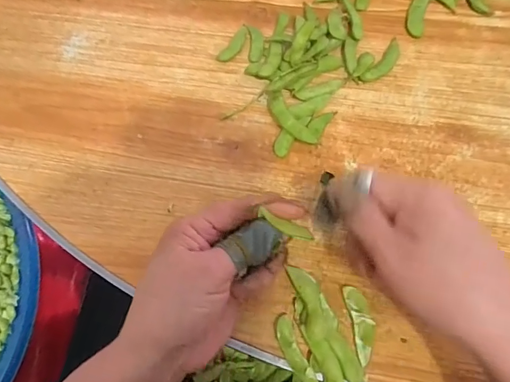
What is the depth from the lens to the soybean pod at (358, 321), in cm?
29.8
